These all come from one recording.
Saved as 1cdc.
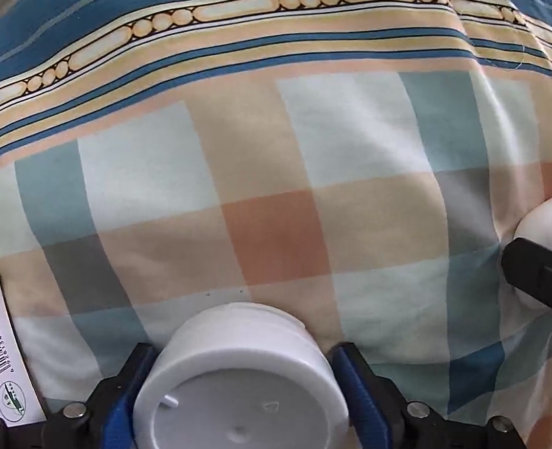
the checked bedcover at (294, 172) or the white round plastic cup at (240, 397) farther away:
the checked bedcover
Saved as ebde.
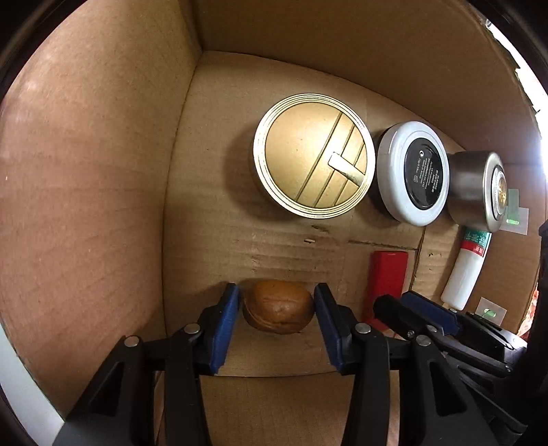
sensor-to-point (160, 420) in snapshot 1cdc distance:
6.8 centimetres
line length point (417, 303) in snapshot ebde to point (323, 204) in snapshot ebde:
10.4 centimetres
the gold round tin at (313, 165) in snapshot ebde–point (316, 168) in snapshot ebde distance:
0.2 centimetres
